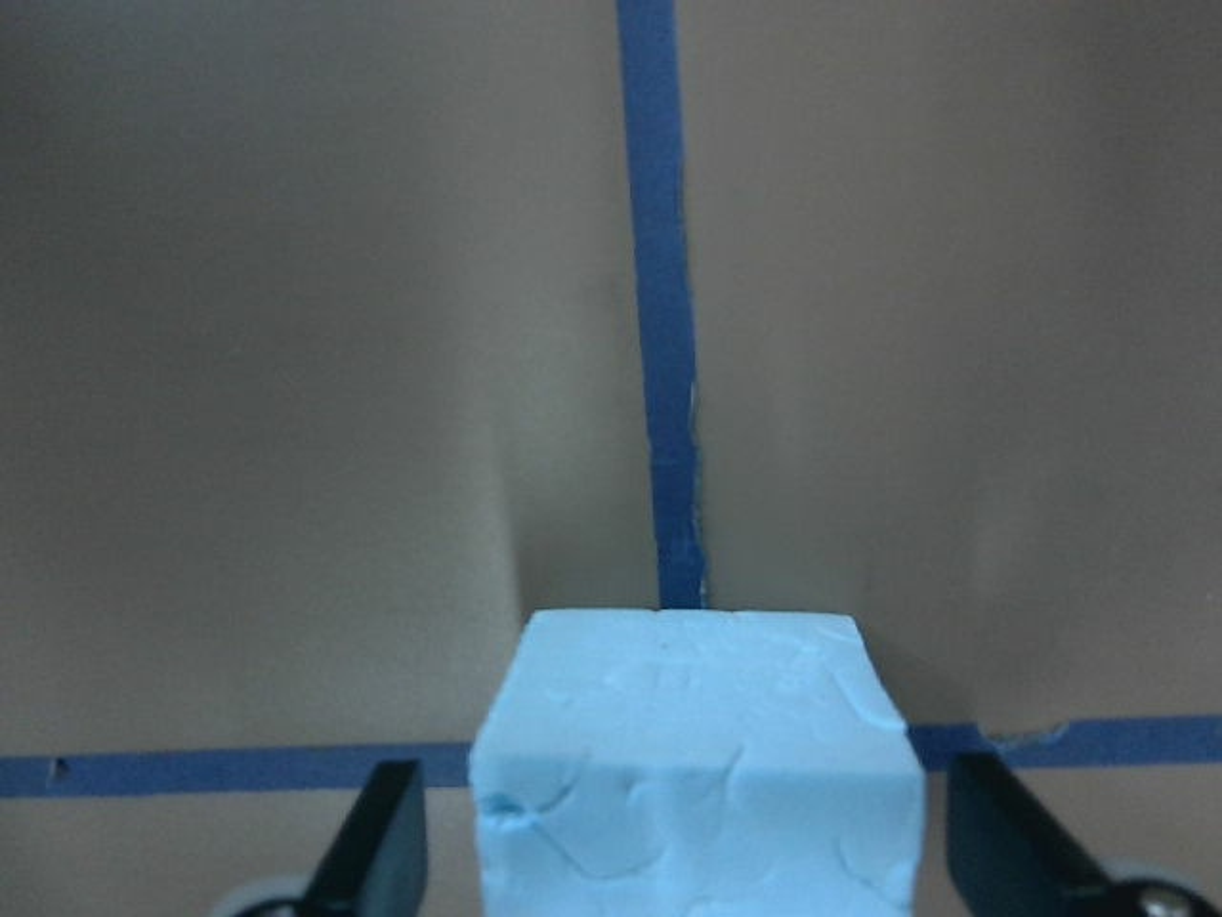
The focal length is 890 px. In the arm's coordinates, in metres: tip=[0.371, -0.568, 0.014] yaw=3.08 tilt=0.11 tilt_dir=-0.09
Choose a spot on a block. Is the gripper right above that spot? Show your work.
Block: pixel (676, 763)
Spot straight below the gripper: (683, 737)
Offset right in the picture ~ 0.002 m
Offset up in the picture ~ 0.024 m (measured in the arm's xy plane; from this camera angle, the point appears below the landing spot)
Picture right, in the arm's axes = (cos(yaw), sin(yaw)) = (cos(3.08), sin(3.08)) = (-0.998, 0.062)
Picture up, in the arm's axes = (-sin(yaw), cos(yaw)) = (-0.062, -0.998)
Move = offset right * picture right + offset up * picture up = 0.002 * (-0.998, 0.062) + 0.024 * (-0.062, -0.998) = (-0.003, -0.024) m
New position = tip + move = (0.371, -0.568) + (-0.003, -0.024) = (0.368, -0.592) m
Distance to move = sqrt((-0.003)**2 + (-0.024)**2) = 0.024 m
Lined up (within 0.02 m)? 0.024 >= 0.02, so no
